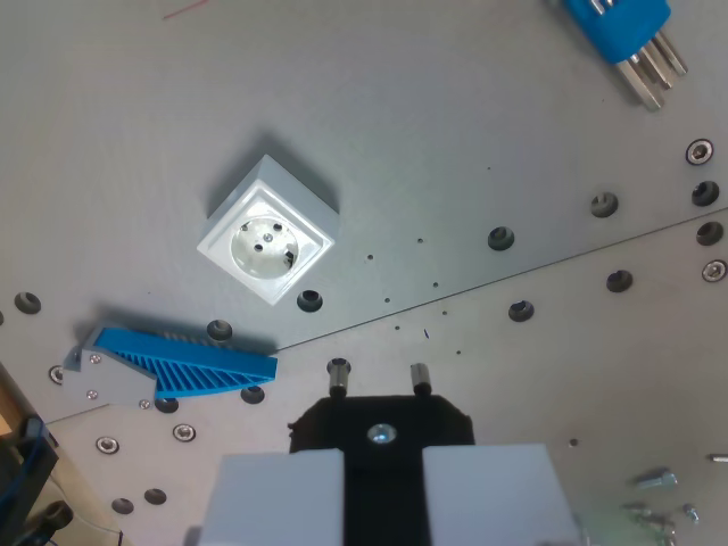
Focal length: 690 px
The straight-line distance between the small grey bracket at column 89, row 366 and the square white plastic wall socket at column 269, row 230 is 0.157 metres.
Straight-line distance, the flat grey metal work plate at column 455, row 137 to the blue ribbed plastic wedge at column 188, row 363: 0.233 metres.
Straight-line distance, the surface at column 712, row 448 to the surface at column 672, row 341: 0.120 metres.
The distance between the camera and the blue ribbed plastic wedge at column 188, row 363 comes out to 0.476 metres.
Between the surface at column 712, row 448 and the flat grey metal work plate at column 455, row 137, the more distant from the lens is the surface at column 712, row 448.
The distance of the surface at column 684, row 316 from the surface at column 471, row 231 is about 0.175 metres.
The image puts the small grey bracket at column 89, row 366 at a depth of 0.466 metres.
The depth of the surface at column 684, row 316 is 0.504 metres.
